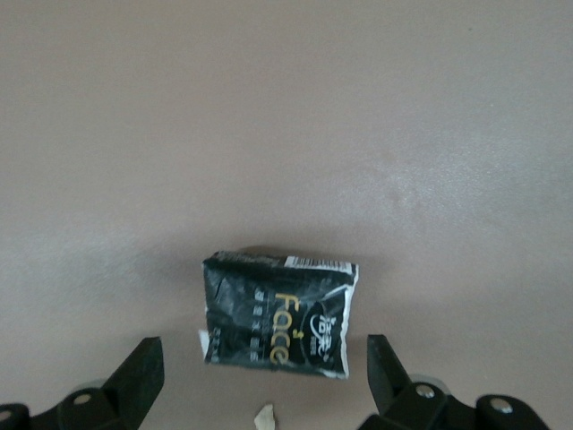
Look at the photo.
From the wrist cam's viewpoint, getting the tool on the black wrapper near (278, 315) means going up.
